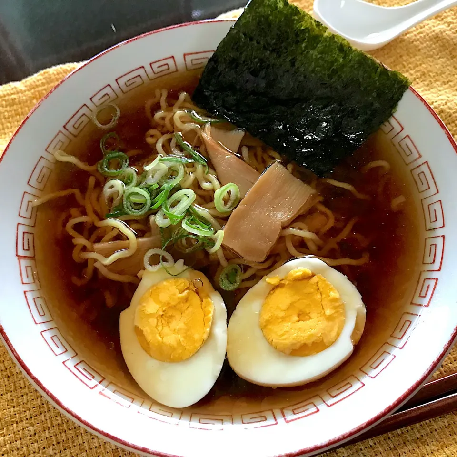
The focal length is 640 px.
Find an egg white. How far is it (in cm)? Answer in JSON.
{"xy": [175, 373], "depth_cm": 24.9}
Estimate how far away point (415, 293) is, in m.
0.265
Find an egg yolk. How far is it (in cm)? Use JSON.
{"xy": [302, 313], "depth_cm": 25.4}
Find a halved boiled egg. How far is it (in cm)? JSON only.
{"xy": [174, 335], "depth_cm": 24.9}
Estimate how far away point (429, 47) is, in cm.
30.4
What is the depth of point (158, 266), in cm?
26.4
